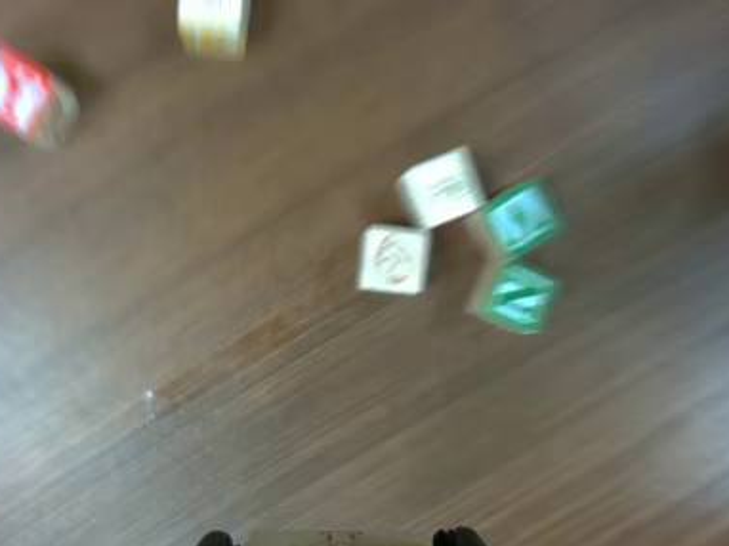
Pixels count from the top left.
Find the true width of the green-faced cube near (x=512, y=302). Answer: roughly 3.3 centimeters
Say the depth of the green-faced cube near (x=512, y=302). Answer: roughly 30.3 centimeters
